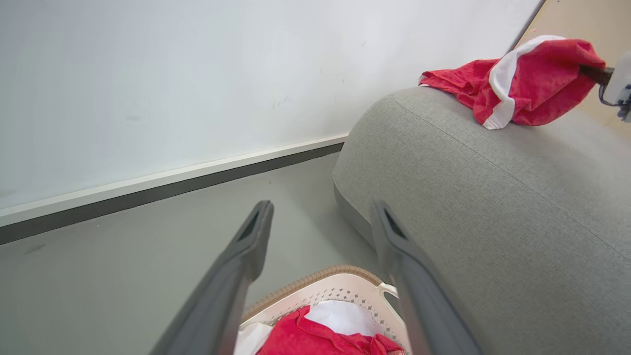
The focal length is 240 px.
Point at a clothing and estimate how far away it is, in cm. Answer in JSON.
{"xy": [522, 88], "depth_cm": 35.6}
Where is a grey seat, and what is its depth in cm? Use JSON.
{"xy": [507, 197], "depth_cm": 31.9}
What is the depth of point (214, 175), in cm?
58.0
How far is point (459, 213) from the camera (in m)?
0.356
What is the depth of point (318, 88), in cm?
61.4
